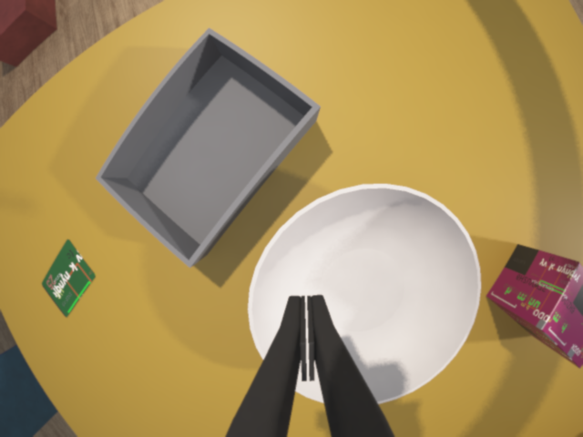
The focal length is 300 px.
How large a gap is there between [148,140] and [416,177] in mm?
243

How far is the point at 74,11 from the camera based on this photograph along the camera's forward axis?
3.147 feet

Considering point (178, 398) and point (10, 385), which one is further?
point (10, 385)

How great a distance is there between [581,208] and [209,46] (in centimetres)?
45.2

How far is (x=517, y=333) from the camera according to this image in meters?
0.264

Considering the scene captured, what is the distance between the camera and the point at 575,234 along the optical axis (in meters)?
0.251

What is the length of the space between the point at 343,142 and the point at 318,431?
0.311 m

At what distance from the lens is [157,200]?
0.252 meters

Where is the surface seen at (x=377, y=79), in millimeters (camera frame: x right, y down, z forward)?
(78, -125, 241)

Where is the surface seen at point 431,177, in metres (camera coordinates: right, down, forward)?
(0.127, -0.037, 0.249)

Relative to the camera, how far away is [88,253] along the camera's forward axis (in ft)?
0.860

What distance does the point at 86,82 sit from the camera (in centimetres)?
24.4

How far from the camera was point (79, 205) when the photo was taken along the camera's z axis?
0.257 m

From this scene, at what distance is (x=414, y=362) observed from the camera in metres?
0.237

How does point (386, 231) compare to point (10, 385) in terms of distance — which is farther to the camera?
point (10, 385)

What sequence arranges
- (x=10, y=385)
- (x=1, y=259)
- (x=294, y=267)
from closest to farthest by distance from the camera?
(x=294, y=267)
(x=1, y=259)
(x=10, y=385)

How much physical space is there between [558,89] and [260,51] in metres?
0.353
